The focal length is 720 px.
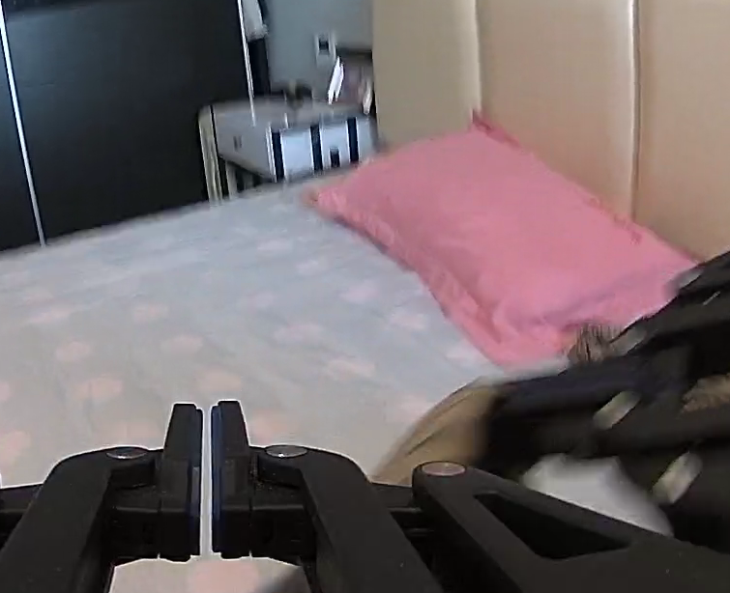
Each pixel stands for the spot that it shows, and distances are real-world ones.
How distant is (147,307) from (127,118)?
5.173ft

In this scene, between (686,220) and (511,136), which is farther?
(511,136)

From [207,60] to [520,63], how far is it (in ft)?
5.098

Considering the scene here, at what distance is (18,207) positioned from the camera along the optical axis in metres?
2.453

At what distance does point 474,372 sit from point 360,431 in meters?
0.211

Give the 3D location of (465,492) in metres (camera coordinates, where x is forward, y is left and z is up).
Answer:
(0.094, -0.014, -0.026)

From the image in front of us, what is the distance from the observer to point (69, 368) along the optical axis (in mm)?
1080

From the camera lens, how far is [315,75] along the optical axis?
2.549 meters

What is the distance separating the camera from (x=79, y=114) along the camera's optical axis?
2.492 m

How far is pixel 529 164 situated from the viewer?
144.4 cm

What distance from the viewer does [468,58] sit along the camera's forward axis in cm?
173.6

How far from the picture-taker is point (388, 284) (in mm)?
1333

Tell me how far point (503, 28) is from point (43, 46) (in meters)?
1.698

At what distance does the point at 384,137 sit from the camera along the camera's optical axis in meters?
2.152

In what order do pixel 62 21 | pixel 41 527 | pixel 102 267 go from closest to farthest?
pixel 41 527 < pixel 102 267 < pixel 62 21

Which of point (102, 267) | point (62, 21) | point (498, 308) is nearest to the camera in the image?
point (498, 308)

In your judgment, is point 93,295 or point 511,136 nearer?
point 93,295

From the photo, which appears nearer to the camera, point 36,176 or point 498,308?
point 498,308

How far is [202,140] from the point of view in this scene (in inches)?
103.66

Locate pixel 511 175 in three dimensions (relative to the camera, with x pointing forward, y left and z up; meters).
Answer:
(1.399, -0.294, 0.233)

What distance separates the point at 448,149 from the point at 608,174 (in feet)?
1.171

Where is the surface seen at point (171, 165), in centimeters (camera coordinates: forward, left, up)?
(274.8, 75.8, 51.8)

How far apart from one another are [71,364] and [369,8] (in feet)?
5.293
